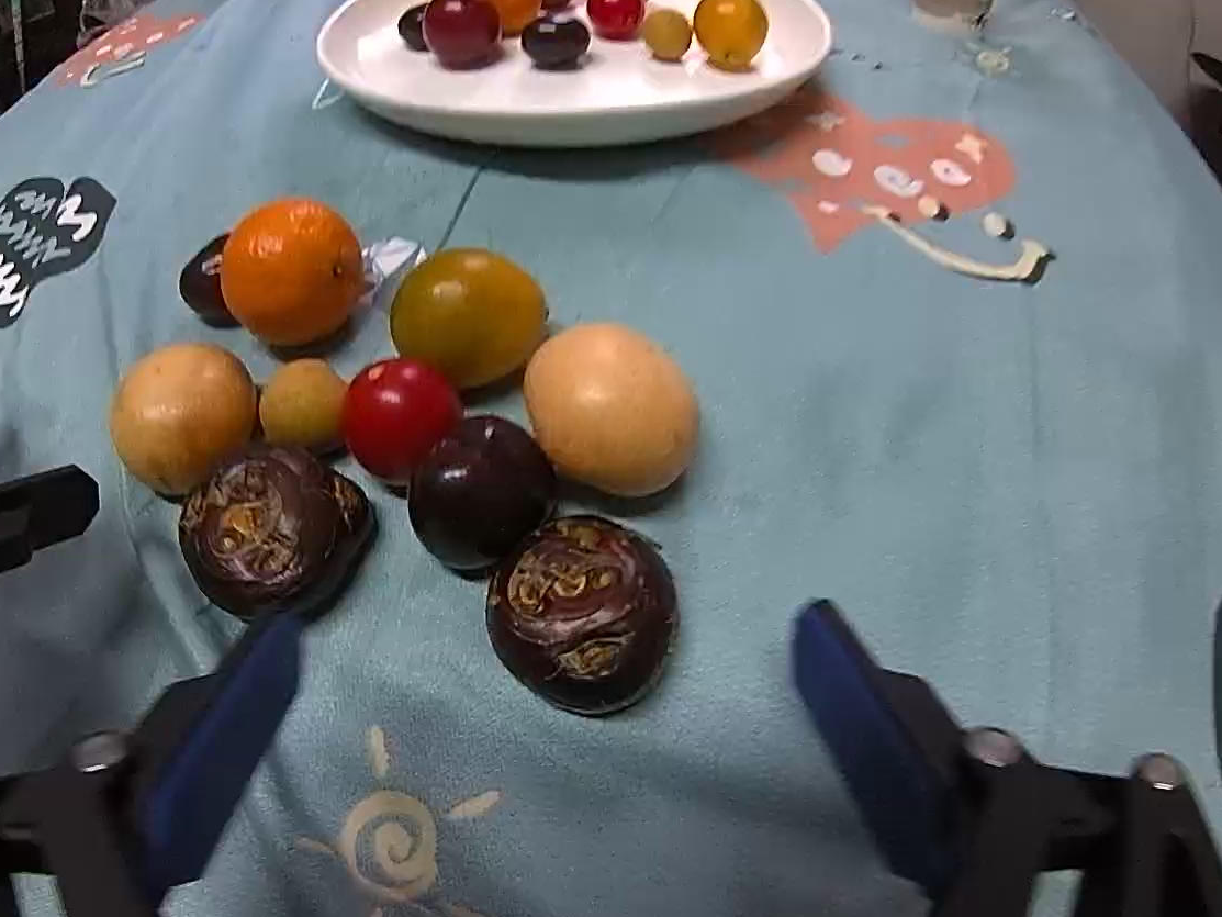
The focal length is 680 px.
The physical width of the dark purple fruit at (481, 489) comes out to 34 mm.
